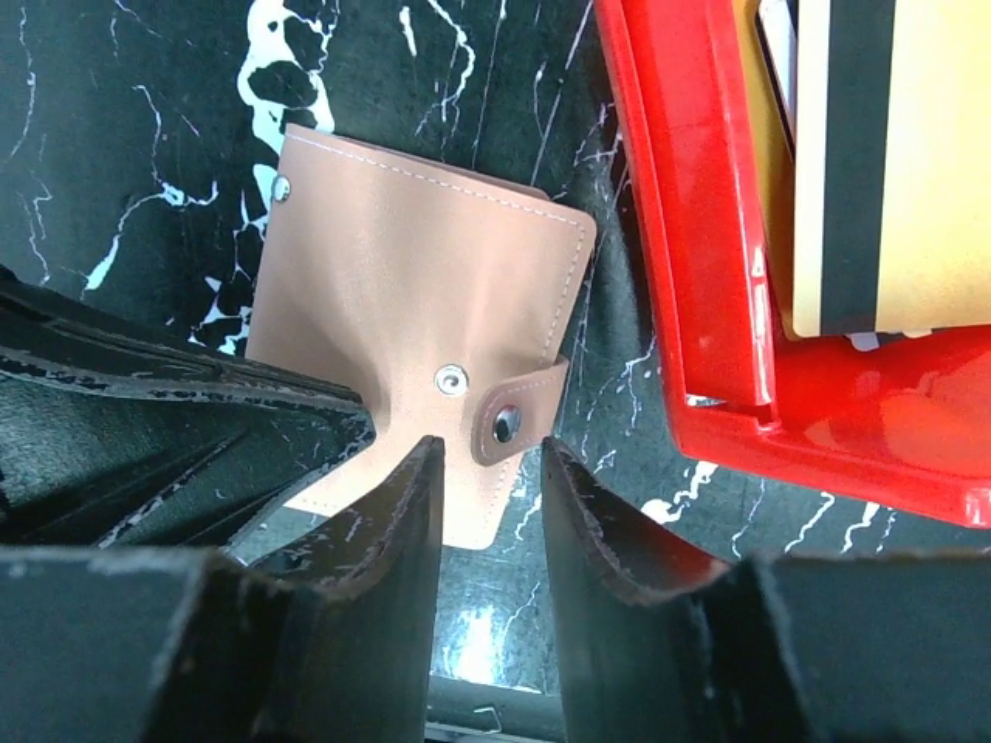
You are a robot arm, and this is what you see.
> If you want to line up with the small red tray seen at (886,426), is it a left or a right move?
right
> Along the direction of approach, how far does the wallet seen at (418,279) lie ahead of the tips? Give it in millimetres.
35 millimetres
> Where does the wallet seen at (418,279) sit laterally compared with the fingertips? Give it in millimetres.
19 millimetres left
